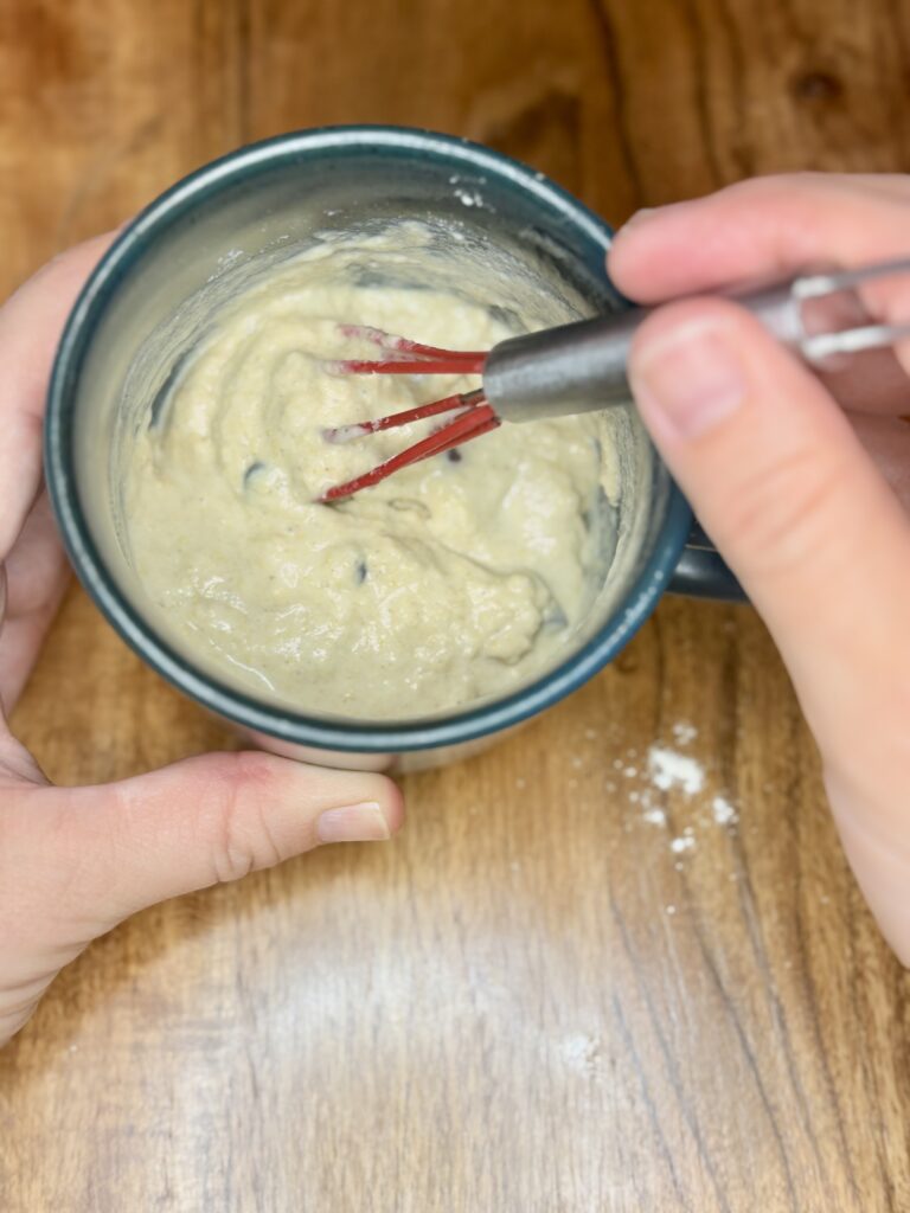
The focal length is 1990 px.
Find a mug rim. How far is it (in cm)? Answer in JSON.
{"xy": [146, 634], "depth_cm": 29.2}
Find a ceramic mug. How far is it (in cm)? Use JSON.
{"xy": [273, 229], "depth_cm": 32.7}
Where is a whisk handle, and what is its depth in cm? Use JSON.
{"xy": [595, 359], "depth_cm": 29.0}
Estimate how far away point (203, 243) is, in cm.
31.8
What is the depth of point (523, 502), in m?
0.349
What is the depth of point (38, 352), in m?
0.355
